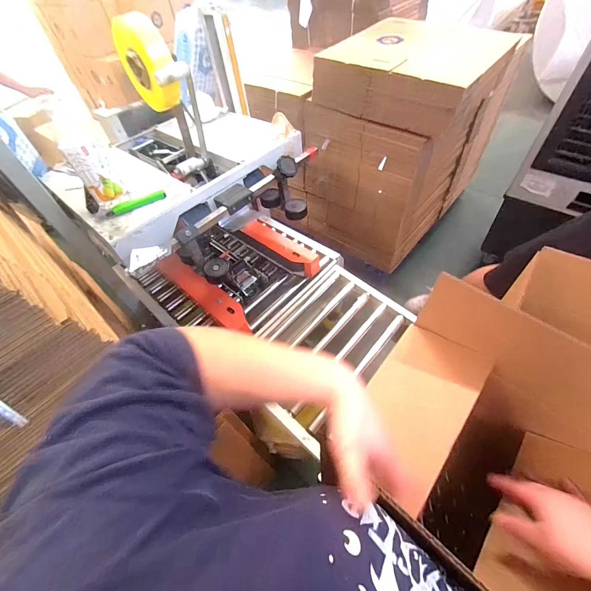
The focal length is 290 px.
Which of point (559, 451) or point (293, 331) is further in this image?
point (293, 331)

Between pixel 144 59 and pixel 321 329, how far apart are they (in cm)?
118.4

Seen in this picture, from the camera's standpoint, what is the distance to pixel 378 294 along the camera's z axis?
111.2 cm

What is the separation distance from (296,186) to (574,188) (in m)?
1.208

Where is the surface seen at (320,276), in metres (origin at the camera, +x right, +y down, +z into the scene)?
(0.098, -0.075, 1.142)

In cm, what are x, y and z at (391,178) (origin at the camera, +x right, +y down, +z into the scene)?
(40.9, -49.8, 121.9)

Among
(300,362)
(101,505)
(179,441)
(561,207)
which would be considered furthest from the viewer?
(561,207)

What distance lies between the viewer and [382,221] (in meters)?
1.364

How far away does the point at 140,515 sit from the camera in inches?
5.98

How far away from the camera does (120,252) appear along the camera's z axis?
685 millimetres

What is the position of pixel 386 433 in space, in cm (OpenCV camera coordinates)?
(12.6, 18.9, 39.5)

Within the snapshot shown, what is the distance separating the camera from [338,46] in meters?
1.117

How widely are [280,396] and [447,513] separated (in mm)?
715

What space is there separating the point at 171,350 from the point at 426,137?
115.4cm

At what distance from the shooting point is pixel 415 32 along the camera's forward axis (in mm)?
1165

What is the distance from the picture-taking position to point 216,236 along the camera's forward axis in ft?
4.530

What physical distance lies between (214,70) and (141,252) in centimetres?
80.1

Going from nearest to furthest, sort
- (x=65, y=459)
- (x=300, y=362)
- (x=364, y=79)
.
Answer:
(x=65, y=459), (x=300, y=362), (x=364, y=79)

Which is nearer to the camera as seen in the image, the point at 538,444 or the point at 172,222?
the point at 538,444

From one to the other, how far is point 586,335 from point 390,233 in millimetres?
813

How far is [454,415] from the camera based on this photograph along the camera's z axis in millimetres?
387

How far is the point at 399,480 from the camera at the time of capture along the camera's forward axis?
0.350 meters
